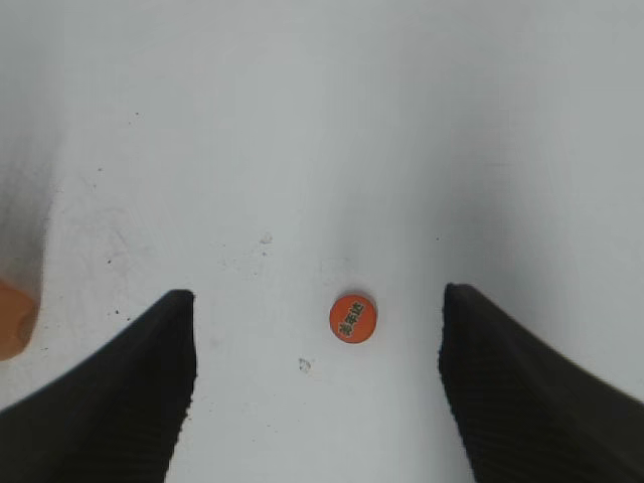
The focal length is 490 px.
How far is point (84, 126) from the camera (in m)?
0.36
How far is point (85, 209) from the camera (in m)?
0.35
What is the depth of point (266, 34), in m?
0.35
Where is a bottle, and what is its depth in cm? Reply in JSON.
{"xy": [15, 320], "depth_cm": 32.2}
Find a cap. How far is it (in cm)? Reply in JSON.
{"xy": [351, 316], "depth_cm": 29.8}
